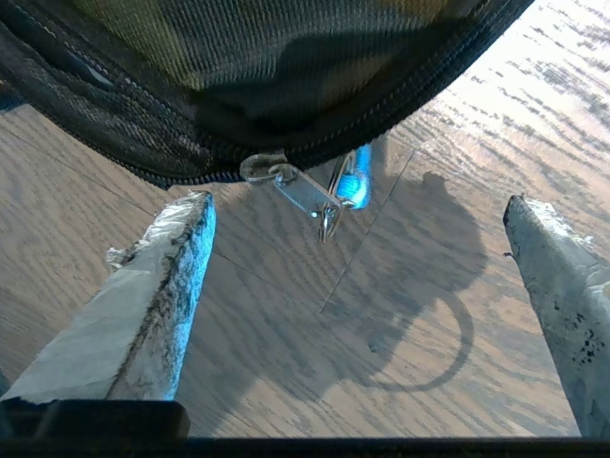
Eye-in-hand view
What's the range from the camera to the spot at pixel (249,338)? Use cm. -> 31.7 cm
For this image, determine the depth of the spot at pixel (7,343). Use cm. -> 39.9 cm
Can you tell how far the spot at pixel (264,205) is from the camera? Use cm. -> 27.9 cm
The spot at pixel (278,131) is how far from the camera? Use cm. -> 11.5 cm
